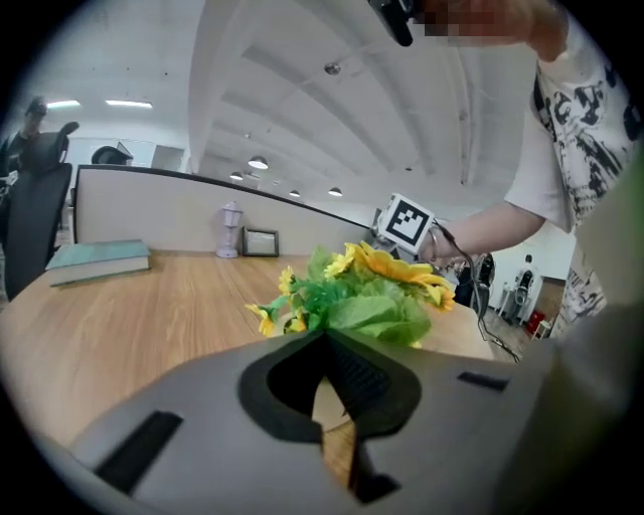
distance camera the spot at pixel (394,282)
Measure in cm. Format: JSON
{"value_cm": 12.5}
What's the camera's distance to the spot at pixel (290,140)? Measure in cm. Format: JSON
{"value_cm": 395.2}
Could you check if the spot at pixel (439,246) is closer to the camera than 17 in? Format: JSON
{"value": true}
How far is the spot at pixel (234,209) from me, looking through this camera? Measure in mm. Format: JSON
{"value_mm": 431}
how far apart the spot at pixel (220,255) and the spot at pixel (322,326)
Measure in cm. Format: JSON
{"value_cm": 48.1}
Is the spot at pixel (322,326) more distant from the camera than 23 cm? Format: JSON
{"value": false}
